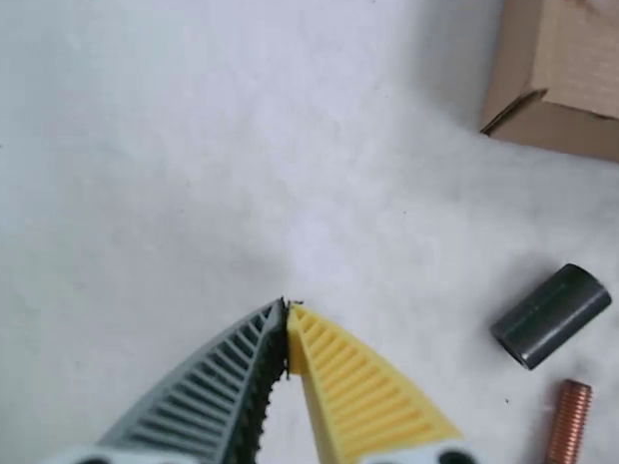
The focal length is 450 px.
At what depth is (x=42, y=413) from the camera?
0.532 ft

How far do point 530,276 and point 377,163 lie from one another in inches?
2.60

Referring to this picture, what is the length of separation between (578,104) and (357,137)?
7.0 cm

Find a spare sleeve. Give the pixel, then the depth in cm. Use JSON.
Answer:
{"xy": [550, 315], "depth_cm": 14.0}

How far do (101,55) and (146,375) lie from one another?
119mm

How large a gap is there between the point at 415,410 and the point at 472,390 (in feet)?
0.243

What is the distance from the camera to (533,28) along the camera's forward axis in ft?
0.417

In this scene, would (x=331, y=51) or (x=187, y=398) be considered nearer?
(x=187, y=398)

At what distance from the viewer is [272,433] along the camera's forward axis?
157 millimetres

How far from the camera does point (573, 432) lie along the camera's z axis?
145mm

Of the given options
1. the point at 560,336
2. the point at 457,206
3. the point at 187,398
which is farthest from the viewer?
the point at 457,206

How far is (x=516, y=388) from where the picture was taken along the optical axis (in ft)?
0.504

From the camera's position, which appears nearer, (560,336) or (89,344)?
(560,336)

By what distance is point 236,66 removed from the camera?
0.167 meters

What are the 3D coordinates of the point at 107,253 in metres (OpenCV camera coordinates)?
(-0.073, 0.008, 0.165)

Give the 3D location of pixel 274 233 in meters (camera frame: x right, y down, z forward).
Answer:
(-0.013, 0.001, 0.162)

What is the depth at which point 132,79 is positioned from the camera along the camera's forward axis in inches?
6.64

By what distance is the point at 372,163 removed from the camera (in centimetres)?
16.2

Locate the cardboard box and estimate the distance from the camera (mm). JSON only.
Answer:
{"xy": [552, 104], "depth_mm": 116}
